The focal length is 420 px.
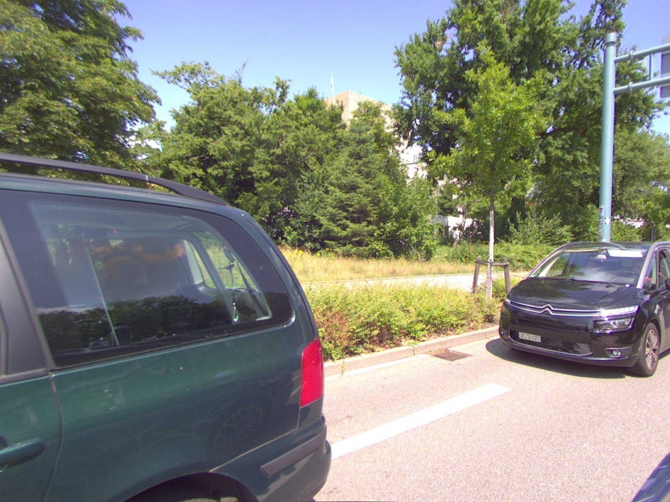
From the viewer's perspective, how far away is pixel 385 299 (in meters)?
5.80

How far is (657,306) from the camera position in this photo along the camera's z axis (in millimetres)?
4983

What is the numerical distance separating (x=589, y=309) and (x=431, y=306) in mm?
2321

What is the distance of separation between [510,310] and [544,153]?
19761 millimetres

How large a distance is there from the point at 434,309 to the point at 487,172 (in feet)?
13.9

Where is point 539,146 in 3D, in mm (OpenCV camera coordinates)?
(11653, -5682, 23051)

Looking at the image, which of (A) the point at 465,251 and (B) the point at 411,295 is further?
(A) the point at 465,251

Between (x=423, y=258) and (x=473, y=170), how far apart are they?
1143cm

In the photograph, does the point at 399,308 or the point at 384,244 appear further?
the point at 384,244

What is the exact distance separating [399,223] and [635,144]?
81.6ft

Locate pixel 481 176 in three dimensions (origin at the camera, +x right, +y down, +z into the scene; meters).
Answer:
(3.13, -1.53, 8.71)

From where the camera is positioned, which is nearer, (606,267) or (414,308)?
(414,308)

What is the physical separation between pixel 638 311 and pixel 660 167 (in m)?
38.1

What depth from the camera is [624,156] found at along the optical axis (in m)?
31.5

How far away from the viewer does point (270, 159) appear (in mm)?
23272

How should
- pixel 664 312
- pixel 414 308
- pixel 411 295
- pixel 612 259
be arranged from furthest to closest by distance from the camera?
pixel 612 259 > pixel 411 295 > pixel 414 308 > pixel 664 312

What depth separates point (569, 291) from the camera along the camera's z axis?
5.09 meters

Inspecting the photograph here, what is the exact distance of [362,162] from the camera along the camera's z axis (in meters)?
20.5

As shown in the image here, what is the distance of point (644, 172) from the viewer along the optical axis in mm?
35292

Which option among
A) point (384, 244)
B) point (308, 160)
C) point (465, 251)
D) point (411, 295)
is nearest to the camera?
point (411, 295)

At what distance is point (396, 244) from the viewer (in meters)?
19.8

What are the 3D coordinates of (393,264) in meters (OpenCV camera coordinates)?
(2.43, 0.51, 16.78)

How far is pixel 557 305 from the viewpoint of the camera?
497 centimetres
